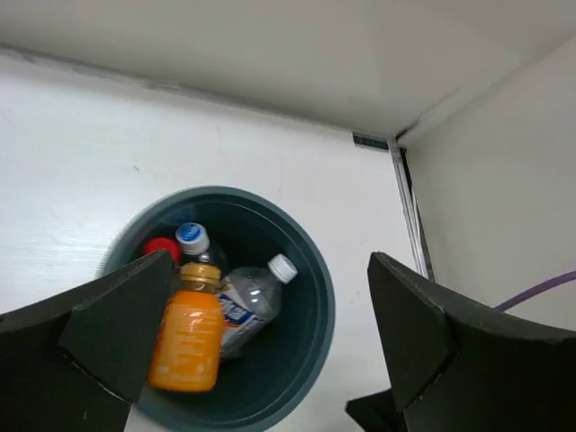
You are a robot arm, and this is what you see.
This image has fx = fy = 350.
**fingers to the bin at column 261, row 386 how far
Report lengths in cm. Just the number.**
28.7

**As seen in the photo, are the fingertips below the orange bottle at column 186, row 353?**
No

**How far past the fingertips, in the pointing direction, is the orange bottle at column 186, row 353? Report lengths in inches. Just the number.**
1.1

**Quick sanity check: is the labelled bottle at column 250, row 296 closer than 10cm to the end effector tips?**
No

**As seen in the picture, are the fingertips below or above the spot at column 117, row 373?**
Above

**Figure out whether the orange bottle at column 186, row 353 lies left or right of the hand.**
left

